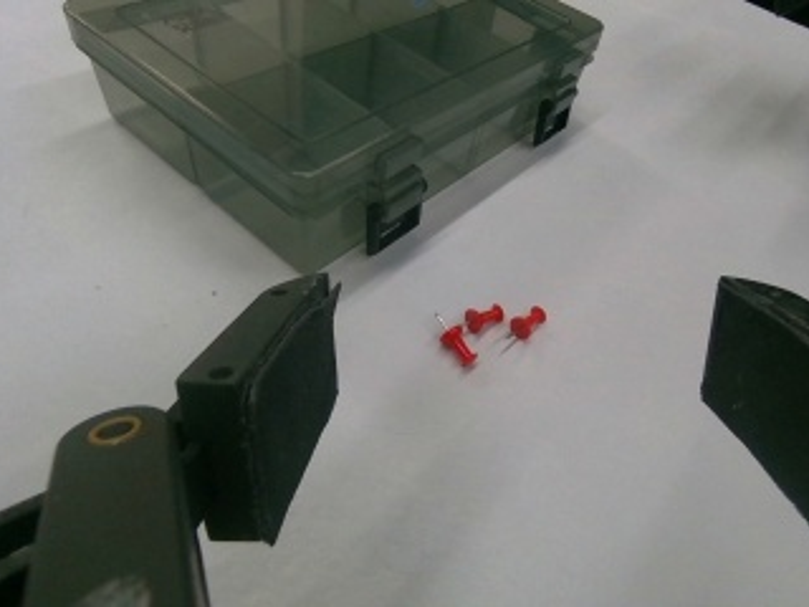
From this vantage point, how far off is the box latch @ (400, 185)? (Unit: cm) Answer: 19.6 cm
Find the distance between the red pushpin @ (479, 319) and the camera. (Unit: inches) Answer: 7.8 in
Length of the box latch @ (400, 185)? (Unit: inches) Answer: 1.7 in
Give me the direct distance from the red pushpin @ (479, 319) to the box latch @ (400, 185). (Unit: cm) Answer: 5.6 cm
